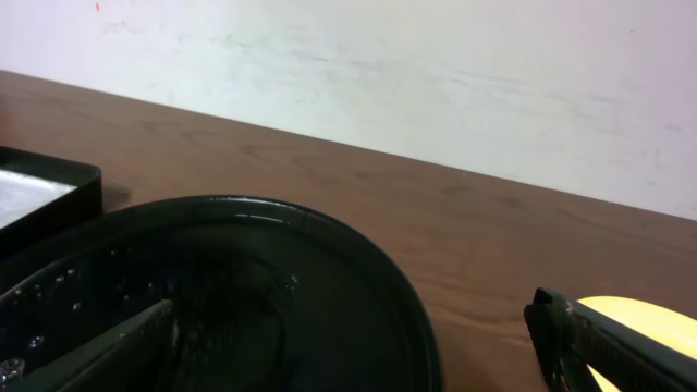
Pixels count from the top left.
Operator: Camera distance of the spot at column 77, row 24? (Unit: millimetres) Reply in plain English.
Robot: Depth: 676 mm.
Operator: Identify the one closer to the camera: the spot at column 133, row 115 or the spot at column 321, row 315. Reply in plain English.
Robot: The spot at column 321, row 315 is nearer.
Operator: Length of the straight line joining the spot at column 133, row 115 and the spot at column 347, row 286? (Unit: millimetres) Reply in plain English.
Robot: Close to 546 mm.
Operator: How far into the scene is the spot at column 267, row 195, counting from the camera? (Unit: millimetres) Reply in plain English.
Robot: Depth: 457 mm.
